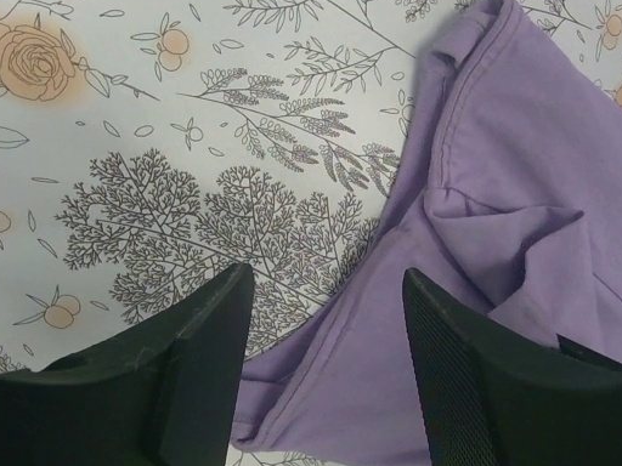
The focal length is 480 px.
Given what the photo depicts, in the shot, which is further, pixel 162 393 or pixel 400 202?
pixel 400 202

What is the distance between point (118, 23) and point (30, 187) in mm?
72

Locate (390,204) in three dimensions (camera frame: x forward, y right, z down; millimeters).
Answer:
(224, 38, -14)

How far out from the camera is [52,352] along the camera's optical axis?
20.0 centimetres

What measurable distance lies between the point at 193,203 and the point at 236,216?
0.02m

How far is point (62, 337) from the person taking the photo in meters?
0.20

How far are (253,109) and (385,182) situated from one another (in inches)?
2.73

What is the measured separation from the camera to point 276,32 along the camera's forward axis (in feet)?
0.65

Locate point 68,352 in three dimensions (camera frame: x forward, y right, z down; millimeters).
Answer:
(202, -100, 50)

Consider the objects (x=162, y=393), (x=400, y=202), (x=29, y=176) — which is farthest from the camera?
(x=400, y=202)

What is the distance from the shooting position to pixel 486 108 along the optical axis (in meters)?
0.22

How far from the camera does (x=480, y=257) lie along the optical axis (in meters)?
0.22

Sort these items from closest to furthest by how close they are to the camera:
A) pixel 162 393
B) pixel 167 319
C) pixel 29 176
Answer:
pixel 162 393 → pixel 167 319 → pixel 29 176

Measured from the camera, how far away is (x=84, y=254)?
19.6 centimetres

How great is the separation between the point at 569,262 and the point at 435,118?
9.7 centimetres

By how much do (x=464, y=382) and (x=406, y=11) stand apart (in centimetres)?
18.1

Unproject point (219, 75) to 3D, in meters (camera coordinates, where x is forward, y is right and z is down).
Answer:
(0.195, -0.037, -0.065)

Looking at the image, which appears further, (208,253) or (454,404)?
(208,253)

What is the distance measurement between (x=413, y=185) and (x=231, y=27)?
10.6 centimetres

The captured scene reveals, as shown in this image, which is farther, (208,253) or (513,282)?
(513,282)

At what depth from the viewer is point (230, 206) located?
0.678 ft

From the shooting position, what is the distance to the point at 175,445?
0.08m

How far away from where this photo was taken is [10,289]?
0.628 feet
